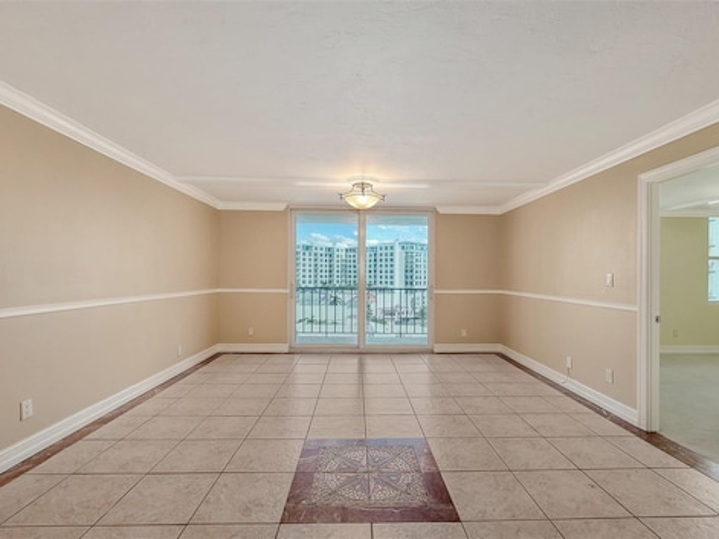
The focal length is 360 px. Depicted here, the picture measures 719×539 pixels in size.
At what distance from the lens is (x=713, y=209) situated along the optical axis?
19.0 feet

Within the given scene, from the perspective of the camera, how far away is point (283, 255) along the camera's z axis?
586 centimetres

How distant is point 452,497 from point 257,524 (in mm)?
1087

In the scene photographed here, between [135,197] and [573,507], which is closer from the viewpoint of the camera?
[573,507]

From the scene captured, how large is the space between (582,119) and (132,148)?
3757mm

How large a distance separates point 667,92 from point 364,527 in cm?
305

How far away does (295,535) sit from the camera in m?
1.81

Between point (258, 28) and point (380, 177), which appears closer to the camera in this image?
point (258, 28)

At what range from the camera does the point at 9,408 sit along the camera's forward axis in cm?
239

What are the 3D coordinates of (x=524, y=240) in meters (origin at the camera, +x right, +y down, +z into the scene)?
(2.37, -0.42, 5.16)

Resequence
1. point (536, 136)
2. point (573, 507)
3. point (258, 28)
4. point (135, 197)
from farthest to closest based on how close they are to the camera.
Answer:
1. point (135, 197)
2. point (536, 136)
3. point (573, 507)
4. point (258, 28)

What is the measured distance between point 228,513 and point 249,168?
3123 mm

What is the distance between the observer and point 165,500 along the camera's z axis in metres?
2.10

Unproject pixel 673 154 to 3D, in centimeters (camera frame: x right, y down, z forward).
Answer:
(240, -87, 273)

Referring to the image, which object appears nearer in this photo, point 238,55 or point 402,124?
point 238,55

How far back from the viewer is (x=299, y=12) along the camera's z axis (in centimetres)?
158

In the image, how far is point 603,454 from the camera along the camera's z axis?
2575 mm

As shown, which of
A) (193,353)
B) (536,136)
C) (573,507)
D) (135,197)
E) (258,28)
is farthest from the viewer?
(193,353)

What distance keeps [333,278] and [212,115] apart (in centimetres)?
397

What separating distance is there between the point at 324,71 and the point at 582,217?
3198 mm

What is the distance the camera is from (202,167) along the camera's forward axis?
12.8 feet

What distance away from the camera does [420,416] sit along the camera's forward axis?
3290 mm

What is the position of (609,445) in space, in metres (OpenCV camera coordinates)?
(1.90, 1.33, 2.71)
